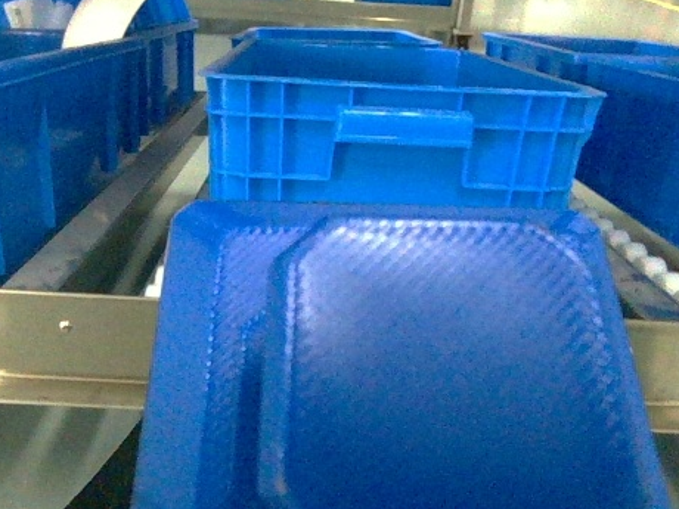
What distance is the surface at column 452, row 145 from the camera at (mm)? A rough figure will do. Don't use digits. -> four hundred sixty-one millimetres
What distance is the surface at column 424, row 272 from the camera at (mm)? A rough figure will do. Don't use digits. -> eighty-seven millimetres
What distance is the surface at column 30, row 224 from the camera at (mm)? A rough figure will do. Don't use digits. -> five hundred two millimetres
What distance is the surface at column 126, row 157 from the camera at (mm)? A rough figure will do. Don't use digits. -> seven hundred seventy millimetres
